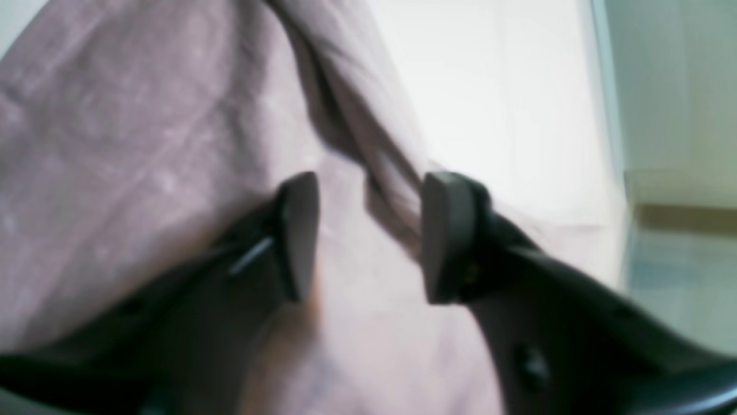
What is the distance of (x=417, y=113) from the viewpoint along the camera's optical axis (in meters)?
0.18

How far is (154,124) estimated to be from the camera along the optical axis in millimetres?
104

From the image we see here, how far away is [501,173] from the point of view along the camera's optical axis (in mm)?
251

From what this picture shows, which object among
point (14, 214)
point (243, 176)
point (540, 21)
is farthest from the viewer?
point (540, 21)

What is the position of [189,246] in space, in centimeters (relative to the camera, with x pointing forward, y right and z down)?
(11.1, -6.6, 1.3)

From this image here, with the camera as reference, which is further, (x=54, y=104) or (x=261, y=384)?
(x=261, y=384)

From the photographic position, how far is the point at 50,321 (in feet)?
0.29

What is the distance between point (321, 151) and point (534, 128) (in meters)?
0.23

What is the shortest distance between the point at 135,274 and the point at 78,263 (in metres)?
0.01

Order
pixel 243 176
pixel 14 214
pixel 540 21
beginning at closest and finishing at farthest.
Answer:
pixel 14 214
pixel 243 176
pixel 540 21

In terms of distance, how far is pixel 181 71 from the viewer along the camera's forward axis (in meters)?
0.11

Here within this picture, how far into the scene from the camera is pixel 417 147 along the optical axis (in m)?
0.17

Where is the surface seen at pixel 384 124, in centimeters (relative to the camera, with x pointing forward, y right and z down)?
(15.5, 0.5, -4.3)

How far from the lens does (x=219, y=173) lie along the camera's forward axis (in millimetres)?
118

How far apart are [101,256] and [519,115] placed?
0.29 metres

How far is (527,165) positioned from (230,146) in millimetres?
251

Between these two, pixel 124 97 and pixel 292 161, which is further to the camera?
pixel 292 161

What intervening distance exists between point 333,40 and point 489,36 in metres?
0.15

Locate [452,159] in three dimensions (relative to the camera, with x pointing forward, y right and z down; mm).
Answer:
(207, 51, -34)

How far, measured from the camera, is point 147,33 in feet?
0.33

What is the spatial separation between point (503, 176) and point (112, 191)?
0.24m

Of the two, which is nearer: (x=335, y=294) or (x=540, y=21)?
(x=335, y=294)

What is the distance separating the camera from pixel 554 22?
308 mm
